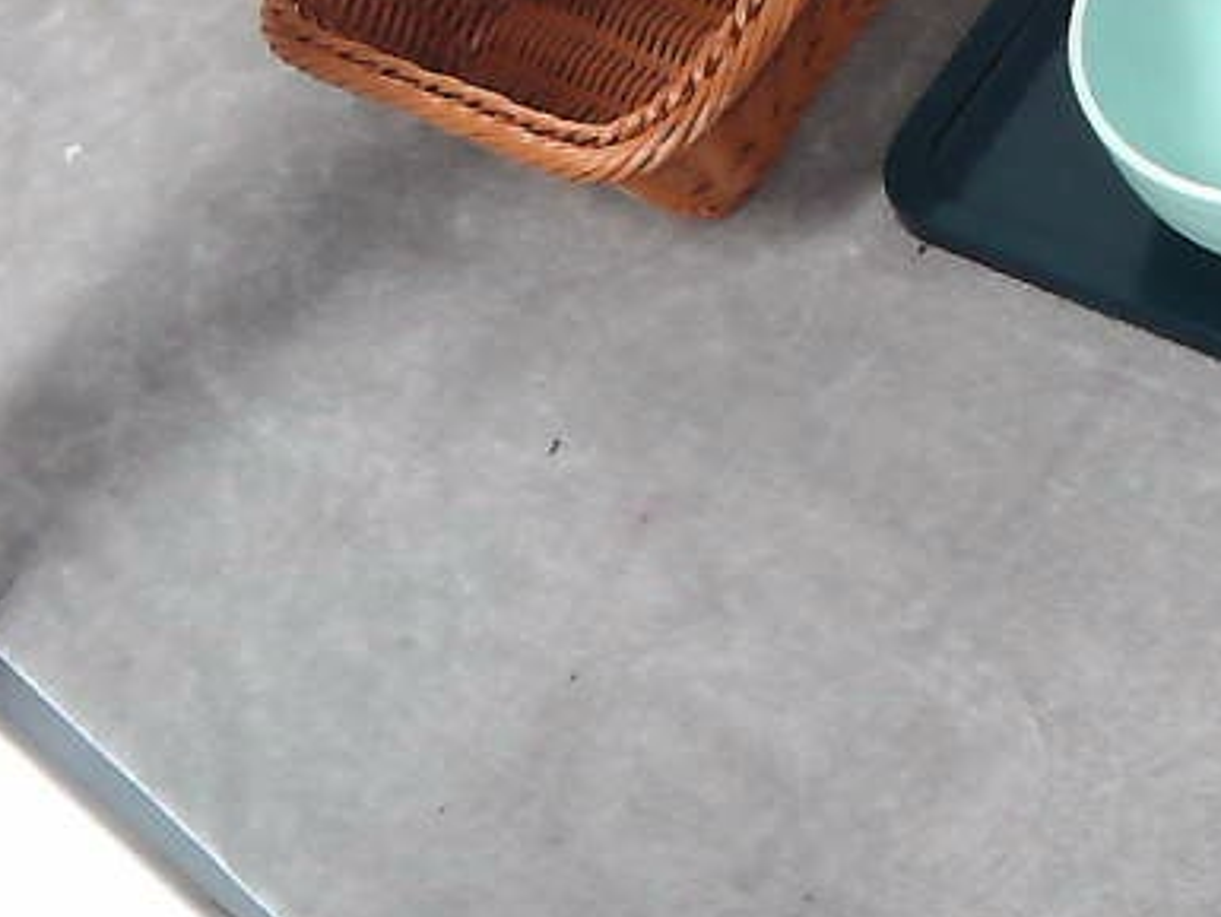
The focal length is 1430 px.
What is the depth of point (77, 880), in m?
0.42
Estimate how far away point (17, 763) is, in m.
0.45
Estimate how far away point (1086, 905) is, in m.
0.32
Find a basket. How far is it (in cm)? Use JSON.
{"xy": [613, 33], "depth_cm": 47.5}
